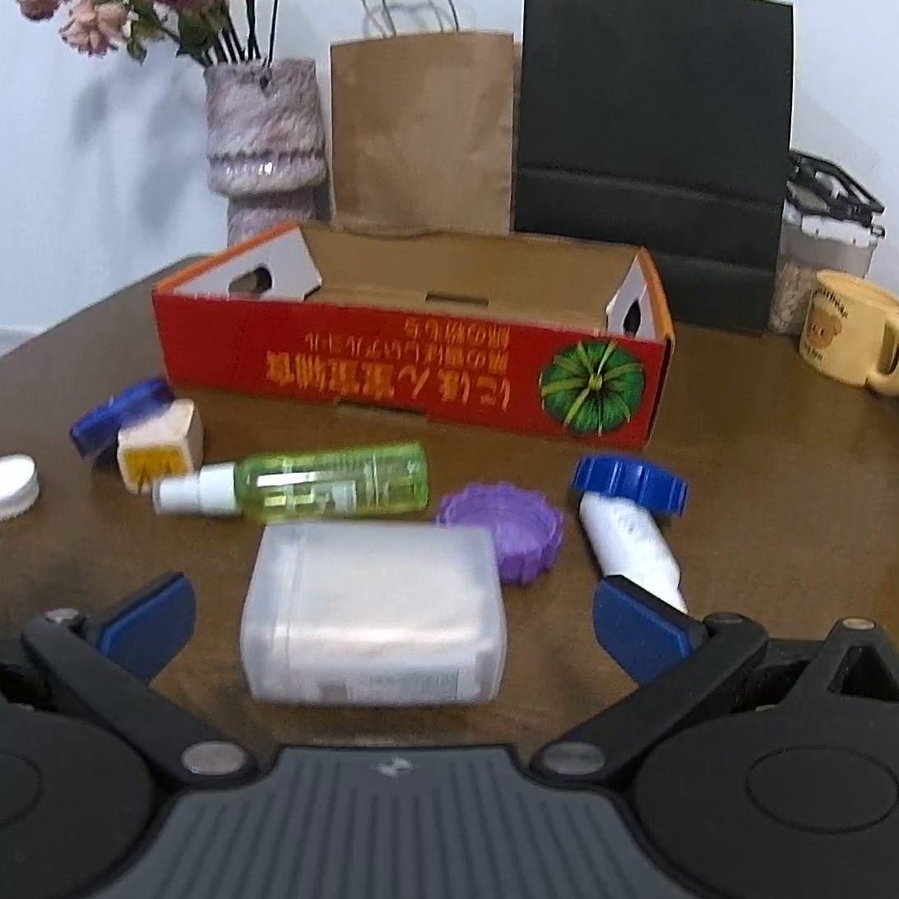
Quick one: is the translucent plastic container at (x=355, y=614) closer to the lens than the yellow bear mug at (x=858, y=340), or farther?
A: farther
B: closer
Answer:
B
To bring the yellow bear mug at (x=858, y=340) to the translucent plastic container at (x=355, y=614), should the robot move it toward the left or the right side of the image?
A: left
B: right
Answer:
A
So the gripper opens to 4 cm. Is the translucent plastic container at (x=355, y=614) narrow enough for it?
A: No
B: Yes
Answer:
A
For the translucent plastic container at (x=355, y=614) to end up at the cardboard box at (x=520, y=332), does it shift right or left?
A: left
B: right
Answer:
B
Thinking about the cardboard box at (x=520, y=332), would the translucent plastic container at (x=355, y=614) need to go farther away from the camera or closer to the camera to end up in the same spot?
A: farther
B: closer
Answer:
A
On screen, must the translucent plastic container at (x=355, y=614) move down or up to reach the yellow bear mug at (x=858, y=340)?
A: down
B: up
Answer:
B
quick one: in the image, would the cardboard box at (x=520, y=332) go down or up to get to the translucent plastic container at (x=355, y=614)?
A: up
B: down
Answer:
B
